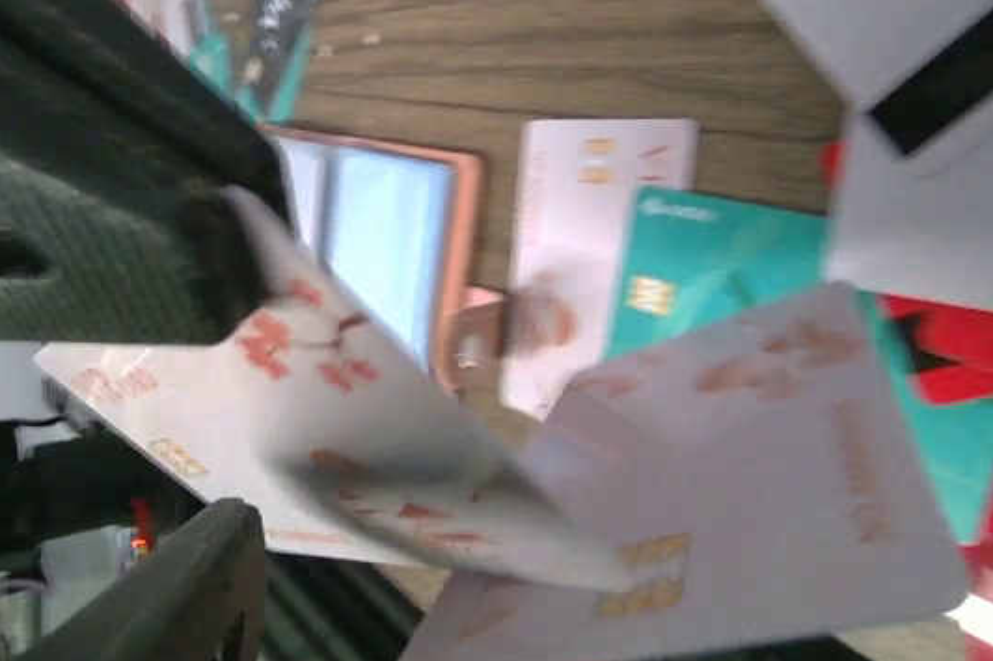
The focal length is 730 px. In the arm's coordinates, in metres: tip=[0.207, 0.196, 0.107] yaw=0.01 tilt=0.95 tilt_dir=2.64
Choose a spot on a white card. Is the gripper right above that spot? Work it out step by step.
White card: at (584, 168)
Going straight down, the gripper lands at: (436, 541)
Error right in the picture: about -0.054 m, ignoring height (the point only appears right of the landing spot because of the viewpoint)
Error up in the picture: about 0.062 m
Picture right, in the arm's axes = (cos(yaw), sin(yaw)) = (cos(0.01), sin(0.01)) = (1.000, 0.010)
Picture up, in the arm's axes = (-sin(yaw), cos(yaw)) = (-0.010, 1.000)
Move = error right * picture right + error up * picture up = -0.054 * (1.000, 0.010) + 0.062 * (-0.010, 1.000) = (-0.055, 0.061) m
Target = tip + move = (0.207, 0.196) + (-0.055, 0.061) = (0.152, 0.257) m
Length of the move = sqrt((-0.055)^2 + 0.061^2) = 0.082 m
Lined up (within 0.02 m)? 0.082 >= 0.02, so no
